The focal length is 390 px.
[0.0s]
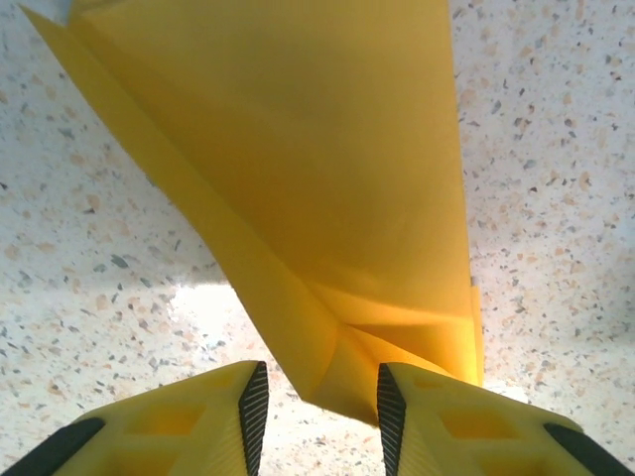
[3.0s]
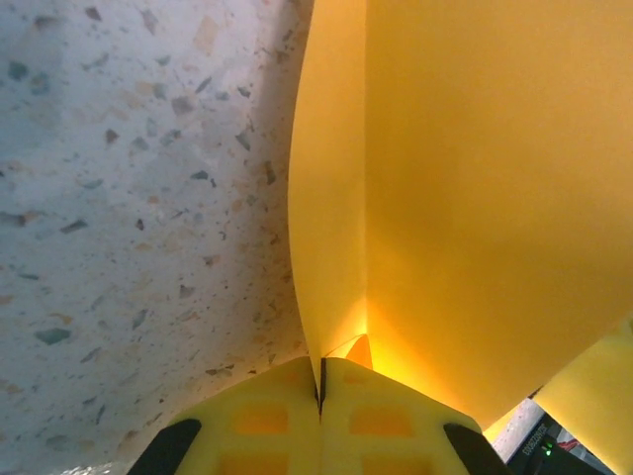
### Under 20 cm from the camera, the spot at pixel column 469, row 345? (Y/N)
Y

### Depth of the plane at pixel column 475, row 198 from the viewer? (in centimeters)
From where the picture was taken, the plane at pixel column 475, row 198 is about 7.5 cm away.

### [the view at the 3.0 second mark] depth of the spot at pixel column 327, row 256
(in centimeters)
Measured from the camera, the spot at pixel column 327, row 256 is 8.9 cm away.

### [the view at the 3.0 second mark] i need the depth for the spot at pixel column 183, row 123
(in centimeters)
The spot at pixel column 183, row 123 has a depth from the camera of 6.2 cm.

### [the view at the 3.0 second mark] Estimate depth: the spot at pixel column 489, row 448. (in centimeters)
Measured from the camera, the spot at pixel column 489, row 448 is 5.6 cm away.

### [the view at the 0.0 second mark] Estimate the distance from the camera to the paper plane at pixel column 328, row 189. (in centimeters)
Along the camera's viewing axis, the paper plane at pixel column 328, row 189 is 10.9 cm out.

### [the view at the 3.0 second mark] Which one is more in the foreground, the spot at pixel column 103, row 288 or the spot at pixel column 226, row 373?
Of the spot at pixel column 103, row 288 and the spot at pixel column 226, row 373, the lower depth value goes to the spot at pixel column 103, row 288.

